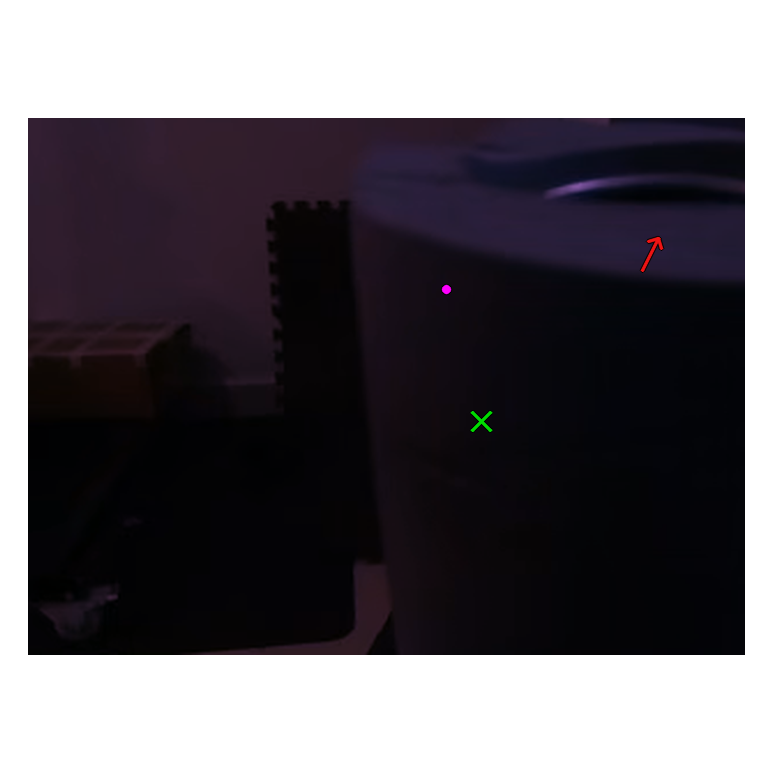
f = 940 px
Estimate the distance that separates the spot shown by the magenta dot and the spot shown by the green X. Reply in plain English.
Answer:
Measured in 3D, the distance from the spot shown by the magenta dot to the spot shown by the green X is 1.1 cm.
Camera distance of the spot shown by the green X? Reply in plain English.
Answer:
From the viewpoint of this photo, the spot shown by the green X is 7.3 cm away.
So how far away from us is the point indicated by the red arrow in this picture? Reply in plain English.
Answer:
The range from the camera to the point indicated by the red arrow is 6.5 cm.
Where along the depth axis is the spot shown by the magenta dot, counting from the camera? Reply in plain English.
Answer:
The camera sees the spot shown by the magenta dot at a depth of 6.9 cm.
